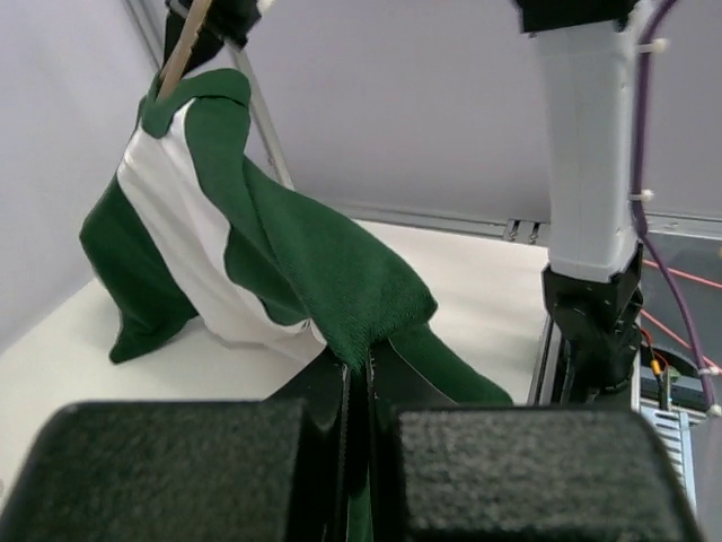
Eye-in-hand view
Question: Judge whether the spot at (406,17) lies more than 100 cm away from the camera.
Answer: no

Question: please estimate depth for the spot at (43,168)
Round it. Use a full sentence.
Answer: Seen from the camera, the spot at (43,168) lies at a depth of 67 cm.

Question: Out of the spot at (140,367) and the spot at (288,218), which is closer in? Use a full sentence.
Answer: Of the spot at (140,367) and the spot at (288,218), the one in front from the camera's view is the spot at (288,218).

